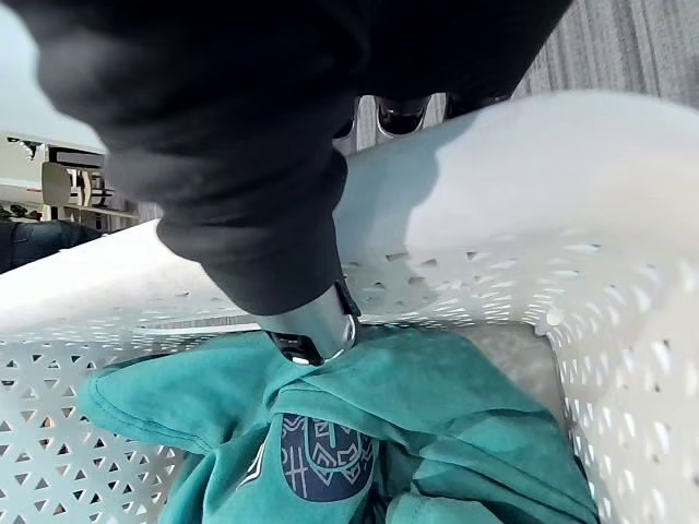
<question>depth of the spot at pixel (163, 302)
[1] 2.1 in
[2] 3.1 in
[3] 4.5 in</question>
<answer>3</answer>
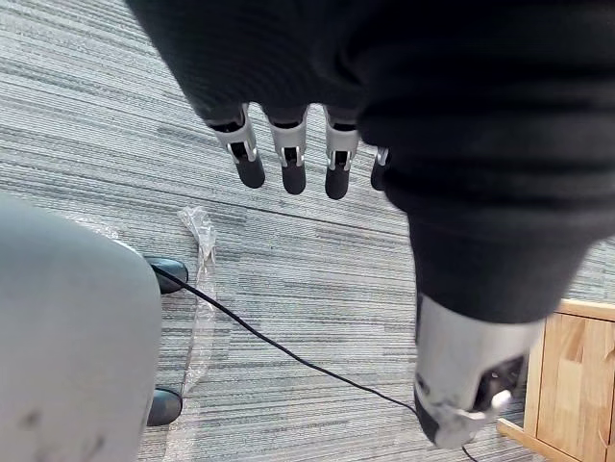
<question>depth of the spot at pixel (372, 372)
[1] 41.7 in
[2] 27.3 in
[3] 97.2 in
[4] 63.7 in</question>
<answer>2</answer>
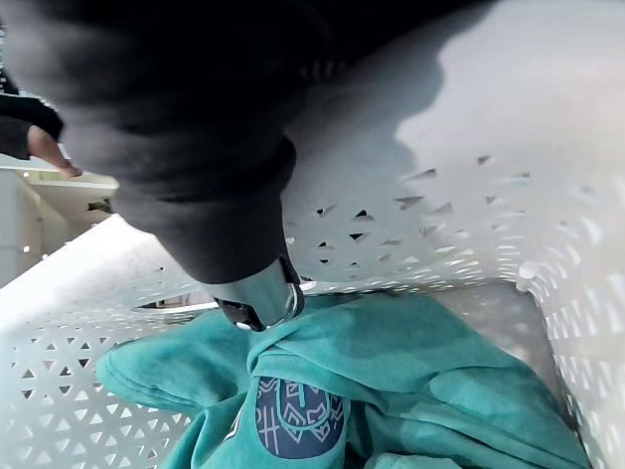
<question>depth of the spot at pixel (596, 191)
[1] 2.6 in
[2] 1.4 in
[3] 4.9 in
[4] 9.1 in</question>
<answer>1</answer>
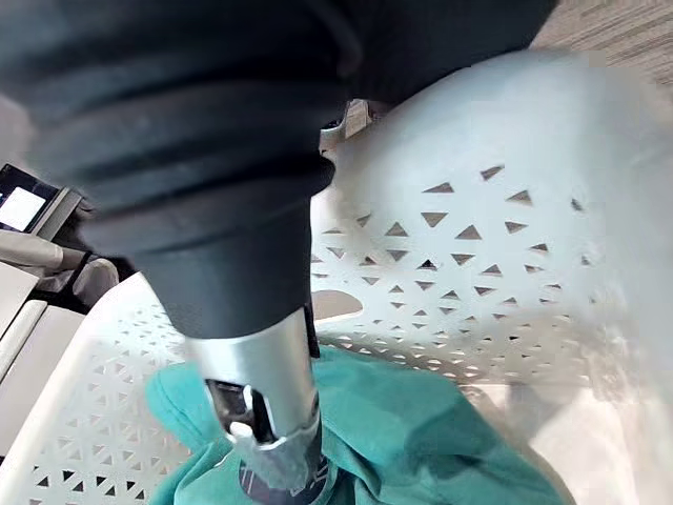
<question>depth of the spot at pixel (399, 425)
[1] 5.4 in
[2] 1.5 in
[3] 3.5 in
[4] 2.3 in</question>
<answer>1</answer>
